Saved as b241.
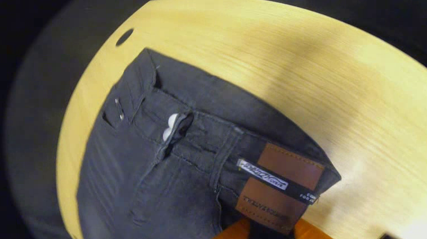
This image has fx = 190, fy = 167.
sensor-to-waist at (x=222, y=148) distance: 5.4 inches.
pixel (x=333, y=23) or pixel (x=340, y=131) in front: Pixel (x=340, y=131).
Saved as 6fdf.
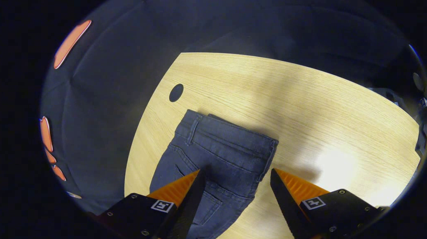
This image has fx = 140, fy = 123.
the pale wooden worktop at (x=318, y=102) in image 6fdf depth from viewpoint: 5.0 inches.
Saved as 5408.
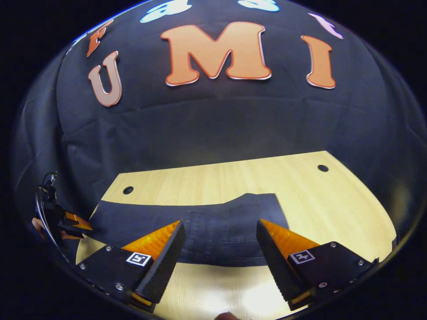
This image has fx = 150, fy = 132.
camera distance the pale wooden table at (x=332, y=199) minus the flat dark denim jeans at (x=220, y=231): 1.7 inches.
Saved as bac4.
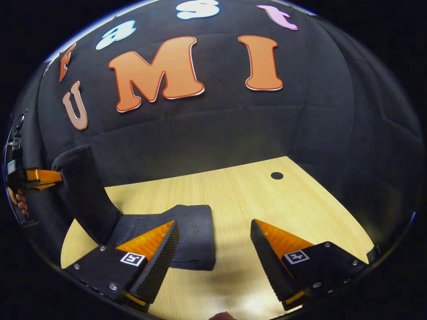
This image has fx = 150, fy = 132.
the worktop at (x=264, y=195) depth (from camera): 18.1 inches.
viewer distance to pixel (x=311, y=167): 25.8 inches.
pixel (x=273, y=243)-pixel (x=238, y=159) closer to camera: Pixel (x=273, y=243).
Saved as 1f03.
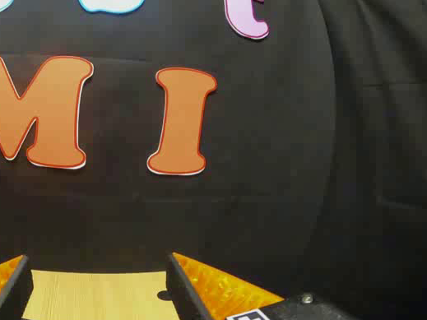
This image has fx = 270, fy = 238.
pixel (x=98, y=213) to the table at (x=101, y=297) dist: 10.0 inches.
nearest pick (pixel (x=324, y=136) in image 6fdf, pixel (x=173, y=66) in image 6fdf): Pixel (x=324, y=136) in image 6fdf.
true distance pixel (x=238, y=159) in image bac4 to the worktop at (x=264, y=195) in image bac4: 9.1 inches.
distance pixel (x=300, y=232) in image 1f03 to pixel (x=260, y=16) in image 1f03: 31.7 inches.
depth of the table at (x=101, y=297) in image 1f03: 21.4 inches.
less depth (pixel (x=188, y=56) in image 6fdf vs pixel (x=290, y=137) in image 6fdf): Pixel (x=290, y=137) in image 6fdf.
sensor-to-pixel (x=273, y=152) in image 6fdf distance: 5.5 inches.
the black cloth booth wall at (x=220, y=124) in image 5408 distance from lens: 20.0 inches.
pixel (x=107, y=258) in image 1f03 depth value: 26.1 inches.
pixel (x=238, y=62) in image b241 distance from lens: 6.4 inches.
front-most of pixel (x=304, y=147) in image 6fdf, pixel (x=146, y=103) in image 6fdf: Pixel (x=304, y=147) in image 6fdf.
